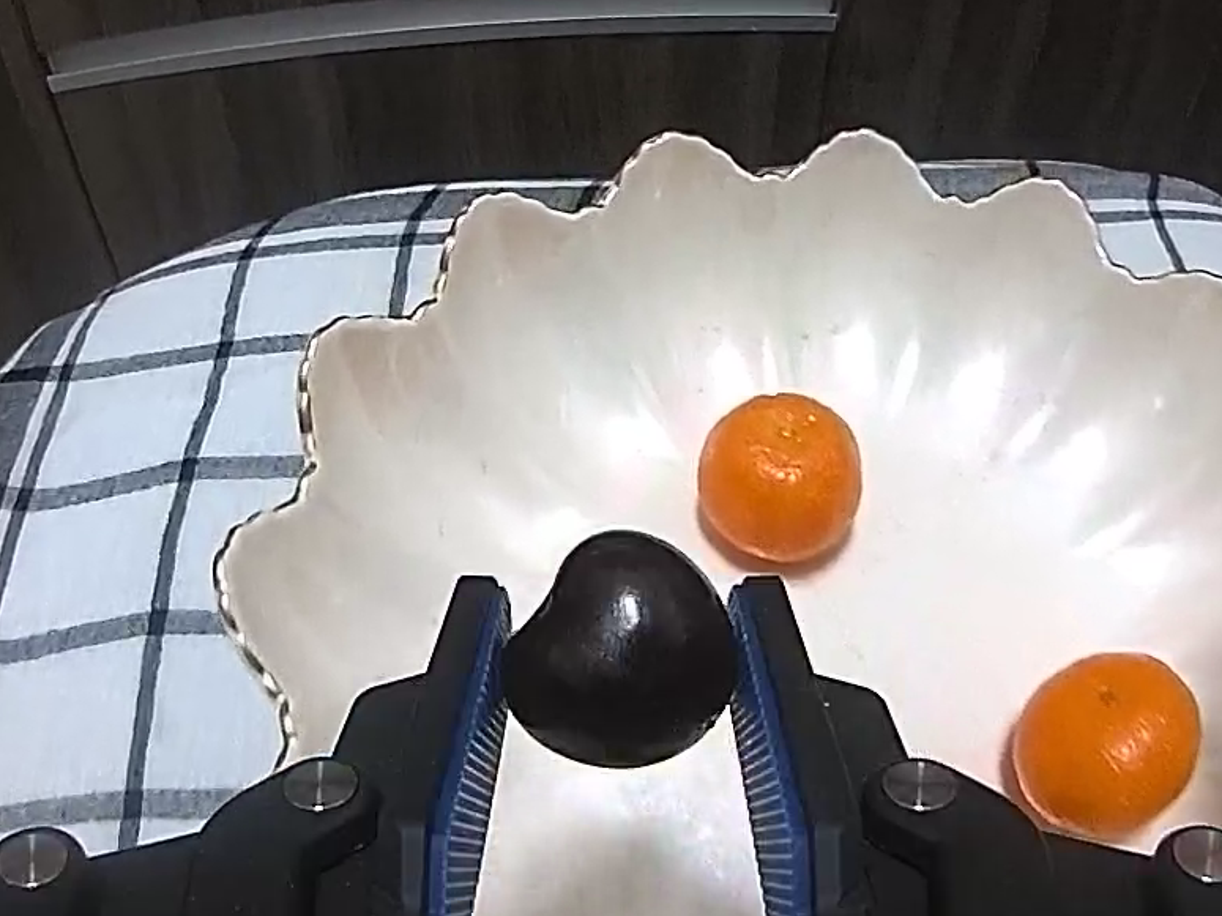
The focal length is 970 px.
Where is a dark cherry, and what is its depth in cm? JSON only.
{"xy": [623, 669], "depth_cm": 10.5}
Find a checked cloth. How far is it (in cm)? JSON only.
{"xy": [62, 677], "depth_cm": 23.1}
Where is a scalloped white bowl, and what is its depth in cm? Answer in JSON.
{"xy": [1079, 464], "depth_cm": 27.3}
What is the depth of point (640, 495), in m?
0.276
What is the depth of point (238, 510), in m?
0.274
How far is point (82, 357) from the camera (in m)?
0.316
